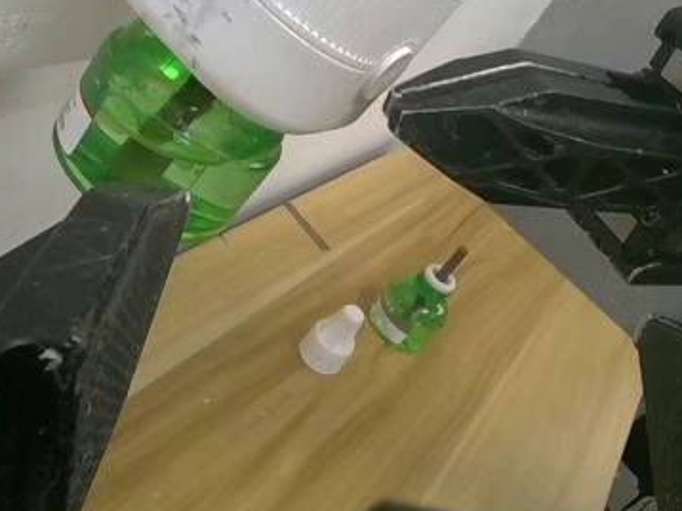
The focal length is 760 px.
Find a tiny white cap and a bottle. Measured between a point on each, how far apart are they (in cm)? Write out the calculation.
Tiny white cap: at (326, 346), depth ≈ 40.1 cm
Bottle: at (406, 317), depth ≈ 44.9 cm
Offset across the image ≈ 4.6 cm
Depth offset = 44.9 - 40.1 = 4.8 cm
Total distance = √(offset across the image² + depth offset²) = √(4.6² + 4.8²) = 6.6 cm
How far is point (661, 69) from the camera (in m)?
0.174
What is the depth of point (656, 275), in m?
0.178
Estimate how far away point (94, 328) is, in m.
0.067
